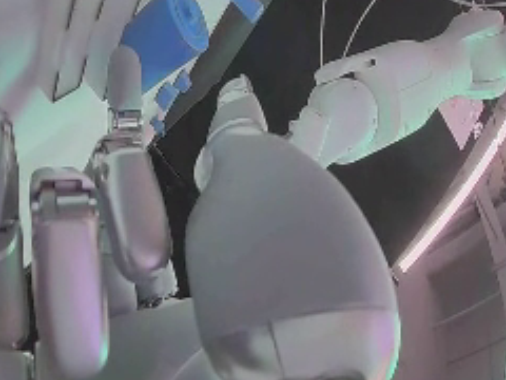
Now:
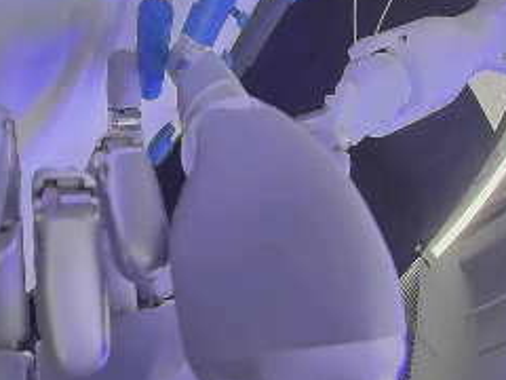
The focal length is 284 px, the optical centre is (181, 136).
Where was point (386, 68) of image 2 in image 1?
[353, 94]
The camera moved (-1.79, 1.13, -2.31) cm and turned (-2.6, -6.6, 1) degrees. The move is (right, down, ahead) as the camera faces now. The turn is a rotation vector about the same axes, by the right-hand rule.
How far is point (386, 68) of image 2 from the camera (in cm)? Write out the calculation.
Same point in image 1: (353, 94)
Lens distortion: too large to triangulate
Depth: about 29.3 cm
